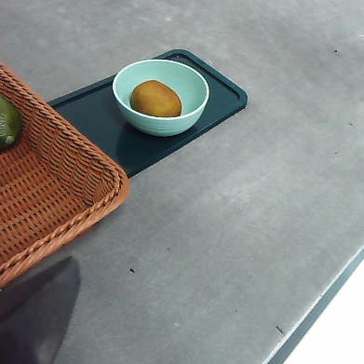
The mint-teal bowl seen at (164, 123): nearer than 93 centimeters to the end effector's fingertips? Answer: Yes.
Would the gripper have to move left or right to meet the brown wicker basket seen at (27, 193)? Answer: Left.
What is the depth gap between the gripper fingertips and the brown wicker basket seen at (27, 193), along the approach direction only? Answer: 12.4 inches.
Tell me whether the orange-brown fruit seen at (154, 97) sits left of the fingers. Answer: Yes.
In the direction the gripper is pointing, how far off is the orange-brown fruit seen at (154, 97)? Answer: 16.8 inches.
